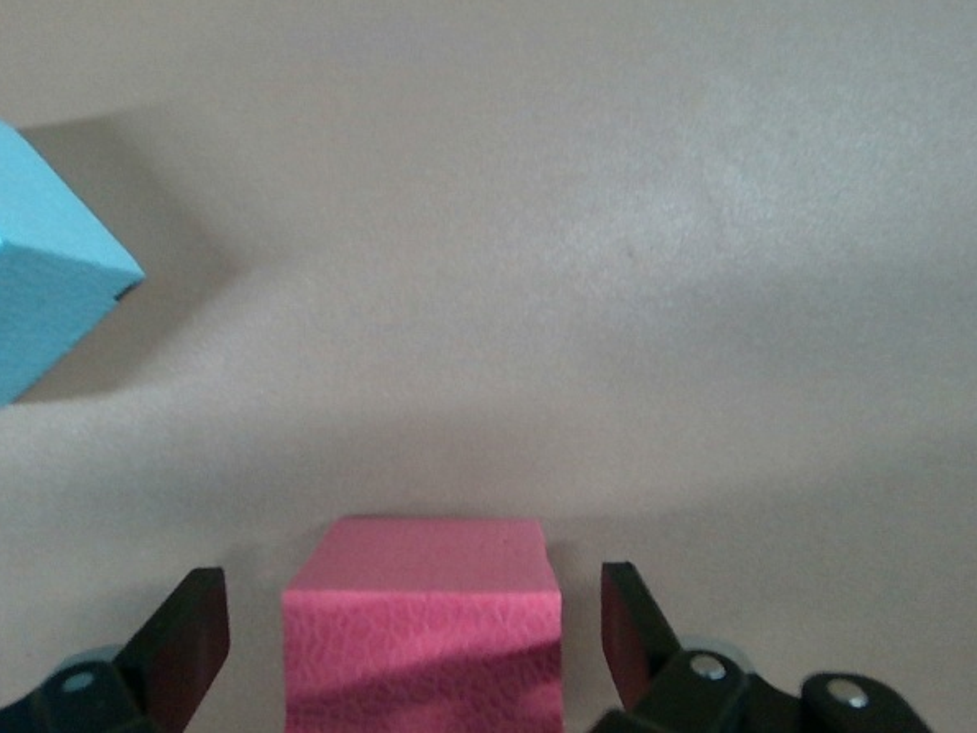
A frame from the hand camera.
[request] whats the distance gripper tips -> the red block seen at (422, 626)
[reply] Roughly 3.9 centimetres.
